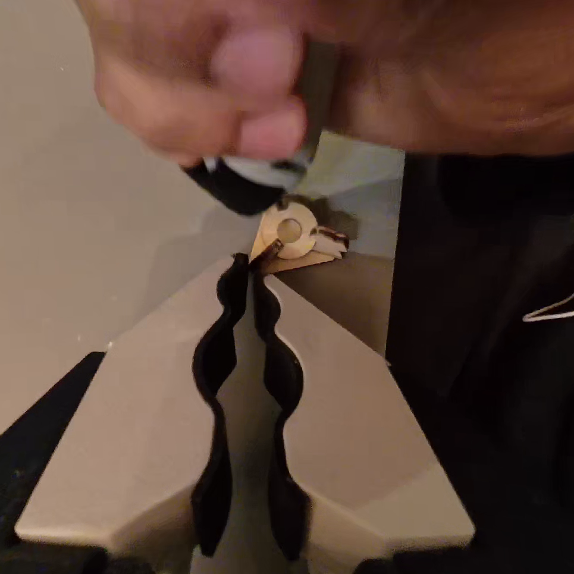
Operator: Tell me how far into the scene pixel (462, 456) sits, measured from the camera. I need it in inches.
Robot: 3.0
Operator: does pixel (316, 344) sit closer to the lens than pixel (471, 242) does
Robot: Yes.
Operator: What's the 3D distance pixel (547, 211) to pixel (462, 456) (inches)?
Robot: 5.0
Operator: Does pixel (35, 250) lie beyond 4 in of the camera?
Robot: Yes.
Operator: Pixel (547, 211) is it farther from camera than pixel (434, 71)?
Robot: Yes.
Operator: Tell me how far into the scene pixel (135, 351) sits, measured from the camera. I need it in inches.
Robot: 3.8
